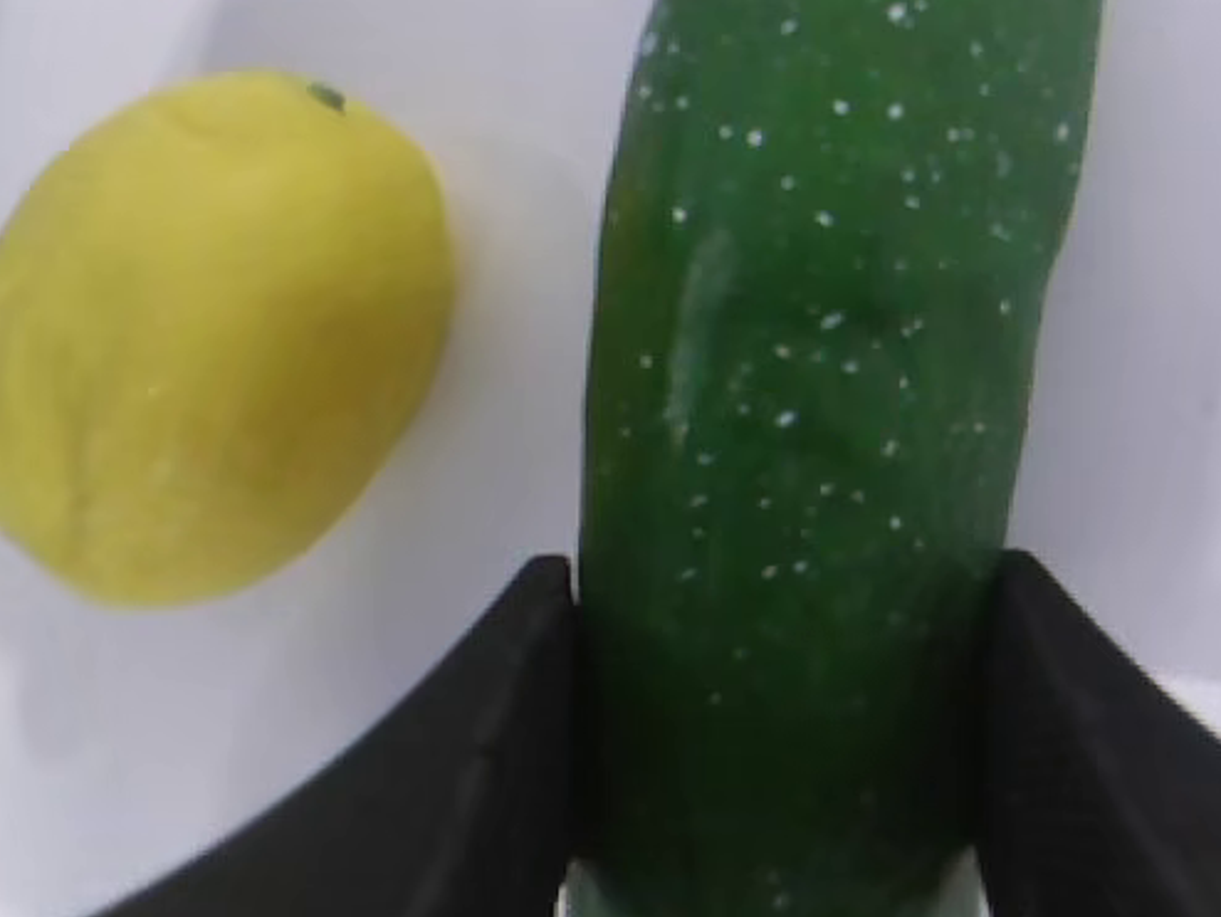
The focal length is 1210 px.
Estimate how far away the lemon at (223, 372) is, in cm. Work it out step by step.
Physical size ≈ 5.9 cm
Opposite edges: (223, 75), (223, 594)
Size in the image = 594 − 75 = 519 px
Distance = focal length × physical size / size in the image = 1210 × 5.9 / 519 = 13.8 cm
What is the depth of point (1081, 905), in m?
0.080
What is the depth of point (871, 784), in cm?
9.7
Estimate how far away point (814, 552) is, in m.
0.093
